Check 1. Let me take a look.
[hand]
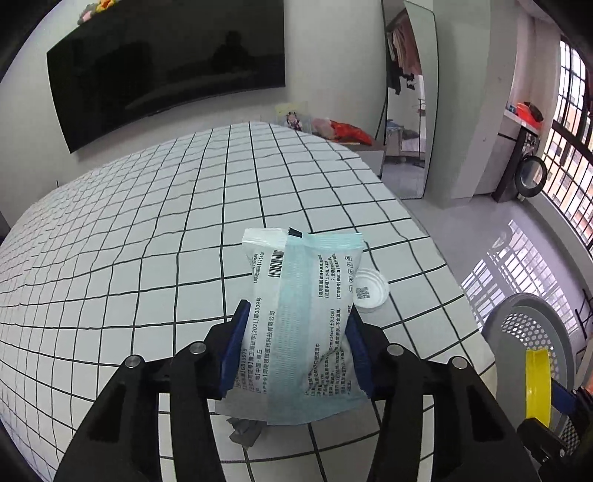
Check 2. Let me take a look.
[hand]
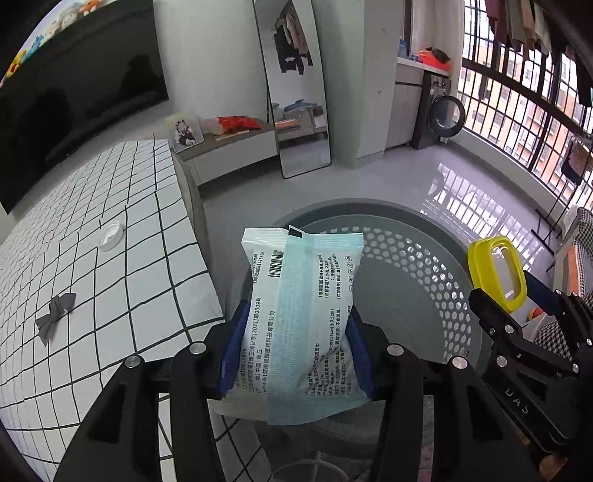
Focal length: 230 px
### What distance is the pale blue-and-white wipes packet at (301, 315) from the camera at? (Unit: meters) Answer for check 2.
0.097 meters

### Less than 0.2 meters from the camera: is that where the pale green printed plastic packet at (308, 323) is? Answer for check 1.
yep

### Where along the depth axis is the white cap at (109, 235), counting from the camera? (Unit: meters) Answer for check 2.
0.199 meters

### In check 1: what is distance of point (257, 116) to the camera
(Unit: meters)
1.123 meters

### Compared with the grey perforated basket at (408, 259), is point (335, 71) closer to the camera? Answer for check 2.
nope

